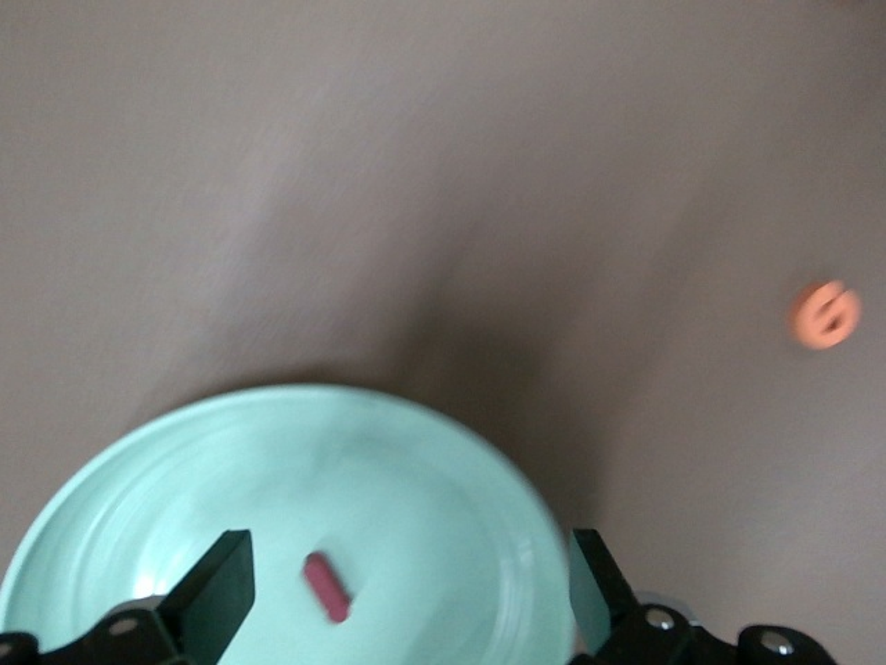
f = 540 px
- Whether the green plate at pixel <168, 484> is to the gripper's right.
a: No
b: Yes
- a: No
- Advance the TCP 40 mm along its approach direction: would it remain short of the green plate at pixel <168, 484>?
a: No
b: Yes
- a: No
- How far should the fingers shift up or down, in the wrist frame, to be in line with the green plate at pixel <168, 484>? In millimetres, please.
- Up: 10 mm.
